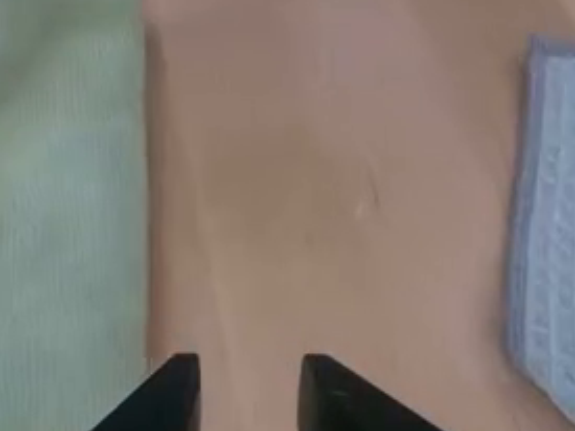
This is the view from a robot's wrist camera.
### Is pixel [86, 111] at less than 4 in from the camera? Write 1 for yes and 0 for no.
0

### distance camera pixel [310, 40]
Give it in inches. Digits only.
10

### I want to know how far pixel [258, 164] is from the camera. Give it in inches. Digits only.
9

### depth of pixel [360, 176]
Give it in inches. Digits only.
9

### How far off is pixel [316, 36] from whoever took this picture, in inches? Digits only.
10

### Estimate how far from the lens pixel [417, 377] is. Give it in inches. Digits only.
8

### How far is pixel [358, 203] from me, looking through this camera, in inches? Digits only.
9

